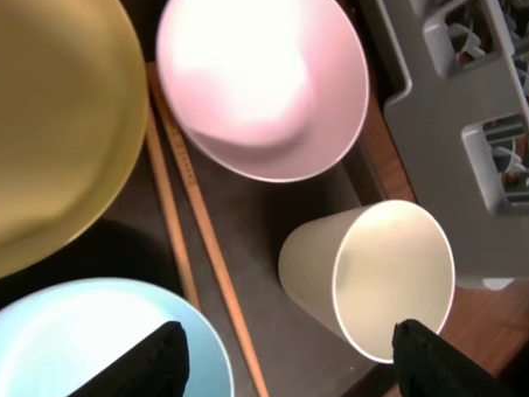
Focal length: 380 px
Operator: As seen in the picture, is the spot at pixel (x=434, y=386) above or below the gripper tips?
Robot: In the picture, the spot at pixel (x=434, y=386) is below the gripper tips.
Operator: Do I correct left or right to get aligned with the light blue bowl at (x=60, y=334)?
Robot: Confirmed: left.
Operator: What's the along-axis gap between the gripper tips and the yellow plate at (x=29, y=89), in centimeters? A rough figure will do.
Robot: About 13cm.
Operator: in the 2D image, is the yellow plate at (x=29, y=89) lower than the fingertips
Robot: No.
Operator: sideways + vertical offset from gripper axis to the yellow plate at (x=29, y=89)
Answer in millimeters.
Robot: Go 130mm to the left and 42mm up.
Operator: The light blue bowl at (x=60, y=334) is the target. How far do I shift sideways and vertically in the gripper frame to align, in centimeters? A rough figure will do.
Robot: Move 11cm to the left and 7cm down.
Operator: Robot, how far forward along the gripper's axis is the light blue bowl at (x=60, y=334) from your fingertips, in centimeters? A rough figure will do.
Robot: Approximately 7cm.
